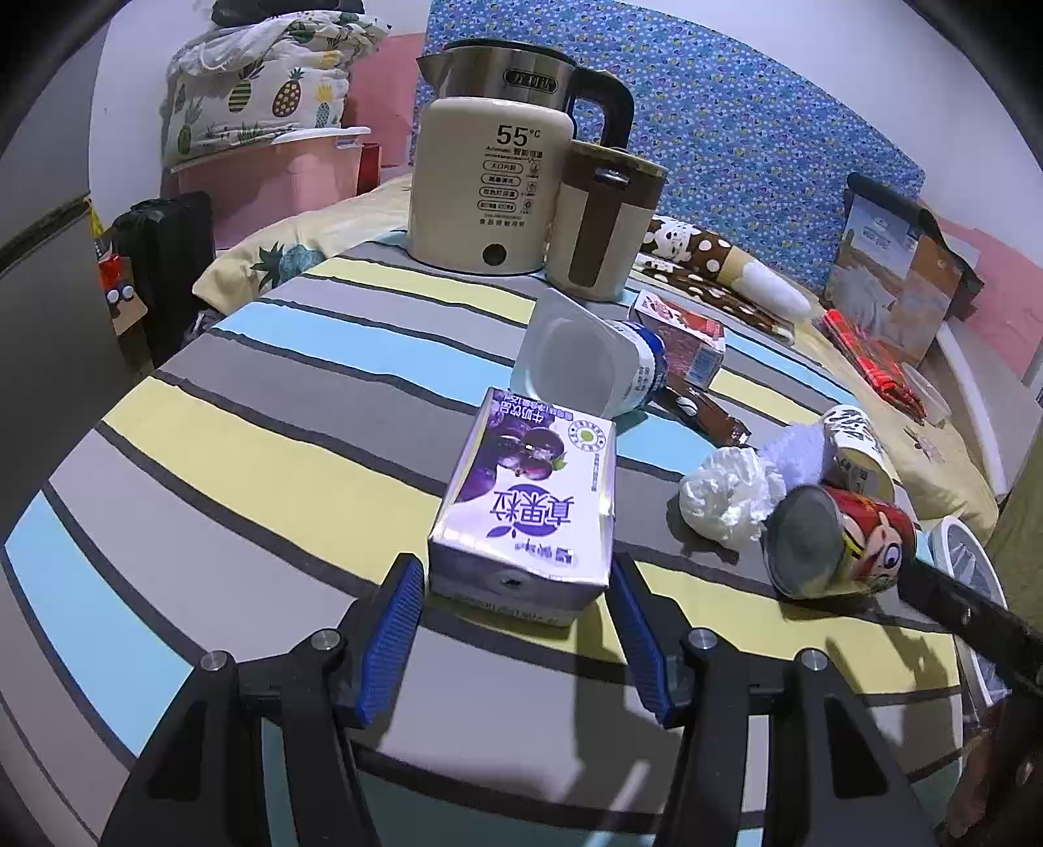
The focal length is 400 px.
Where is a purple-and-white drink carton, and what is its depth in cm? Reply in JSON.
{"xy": [519, 539], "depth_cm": 10.6}
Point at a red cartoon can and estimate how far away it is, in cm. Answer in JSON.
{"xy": [831, 539], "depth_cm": 12.7}
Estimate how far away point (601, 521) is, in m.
0.115
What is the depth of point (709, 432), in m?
0.214
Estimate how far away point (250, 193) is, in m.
0.663
